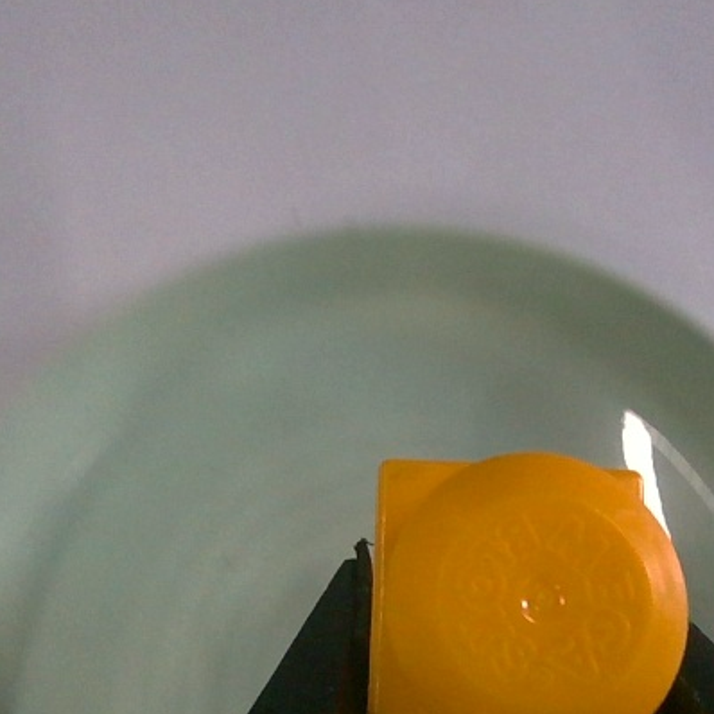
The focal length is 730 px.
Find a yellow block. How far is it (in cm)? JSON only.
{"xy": [530, 596], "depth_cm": 6.7}
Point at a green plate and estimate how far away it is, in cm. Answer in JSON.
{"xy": [135, 544], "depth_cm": 14.2}
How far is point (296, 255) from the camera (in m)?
0.146
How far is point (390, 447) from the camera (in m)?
0.151
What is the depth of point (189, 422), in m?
0.148
